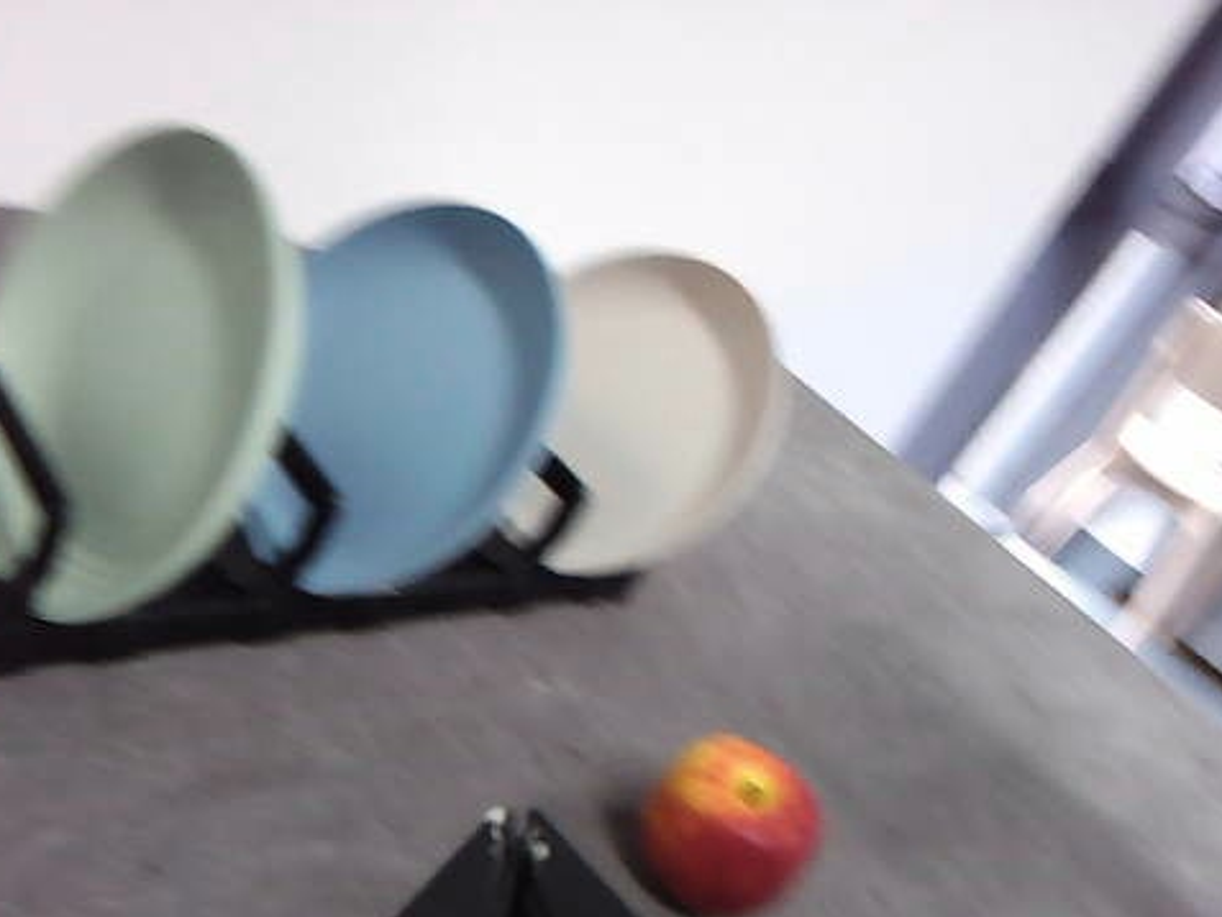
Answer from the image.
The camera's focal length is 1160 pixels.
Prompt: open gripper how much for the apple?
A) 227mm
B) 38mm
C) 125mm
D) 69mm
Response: D)

